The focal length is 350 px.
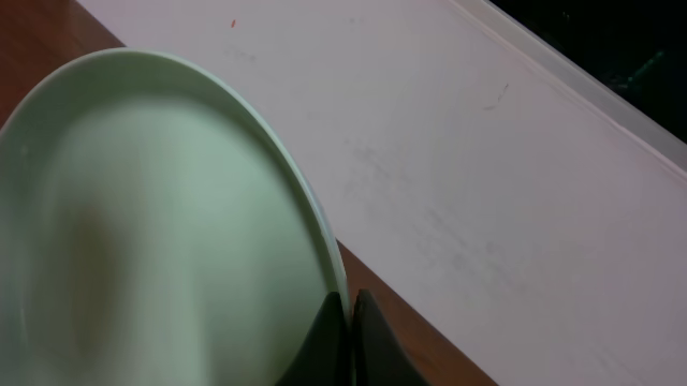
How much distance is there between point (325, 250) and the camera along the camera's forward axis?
0.321ft

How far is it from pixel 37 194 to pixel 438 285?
0.466 meters

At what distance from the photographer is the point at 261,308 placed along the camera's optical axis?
10.7cm

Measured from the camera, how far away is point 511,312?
464 millimetres

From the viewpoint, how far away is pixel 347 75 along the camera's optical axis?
1.497ft

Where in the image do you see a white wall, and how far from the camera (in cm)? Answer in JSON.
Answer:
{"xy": [483, 161], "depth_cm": 41.9}

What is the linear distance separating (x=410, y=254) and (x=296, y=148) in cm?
22.9

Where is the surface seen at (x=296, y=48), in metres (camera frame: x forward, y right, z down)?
(0.474, -0.060, -0.195)

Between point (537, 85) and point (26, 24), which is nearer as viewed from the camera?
point (537, 85)

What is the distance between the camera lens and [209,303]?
11.2 cm

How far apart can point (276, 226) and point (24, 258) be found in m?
0.123

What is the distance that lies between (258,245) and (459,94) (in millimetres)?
368

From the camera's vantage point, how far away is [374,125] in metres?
0.463

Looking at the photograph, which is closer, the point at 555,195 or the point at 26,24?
the point at 555,195

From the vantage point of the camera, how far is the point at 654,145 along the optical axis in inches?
14.48

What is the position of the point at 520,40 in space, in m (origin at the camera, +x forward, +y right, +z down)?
(0.374, 0.194, -0.164)

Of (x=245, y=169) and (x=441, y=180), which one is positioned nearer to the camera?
(x=245, y=169)

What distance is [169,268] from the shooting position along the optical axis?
116 millimetres
